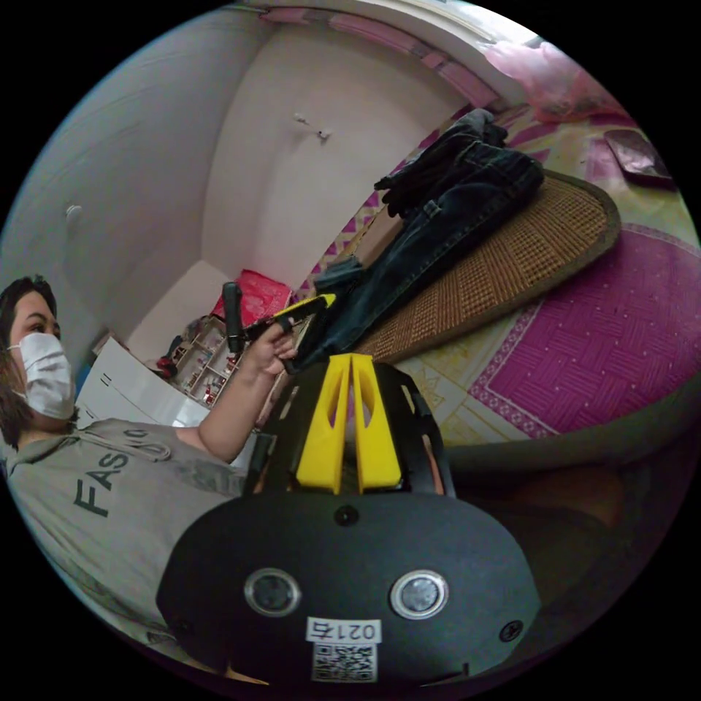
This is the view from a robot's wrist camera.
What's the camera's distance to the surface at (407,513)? 4.3cm or so.
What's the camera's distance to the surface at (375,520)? 4.2cm or so.
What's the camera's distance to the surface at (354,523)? 4.2cm or so.
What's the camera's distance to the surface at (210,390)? 245.7cm or so.
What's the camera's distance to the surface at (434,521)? 4.0cm or so.
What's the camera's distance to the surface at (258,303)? 273.2cm or so.
